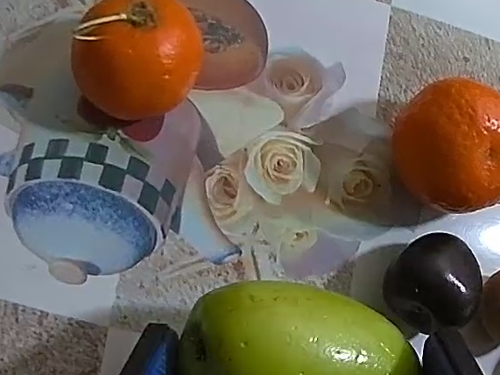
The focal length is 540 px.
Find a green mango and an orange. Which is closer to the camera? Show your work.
Green mango: pixel (278, 361), depth ≈ 10.3 cm
Orange: pixel (459, 139), depth ≈ 13.9 cm
Comparison: 10.3 < 13.9
Answer: green mango
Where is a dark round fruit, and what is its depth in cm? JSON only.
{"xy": [434, 278], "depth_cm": 14.2}
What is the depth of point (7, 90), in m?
0.146
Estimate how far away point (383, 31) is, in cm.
17.9
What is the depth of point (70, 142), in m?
0.148
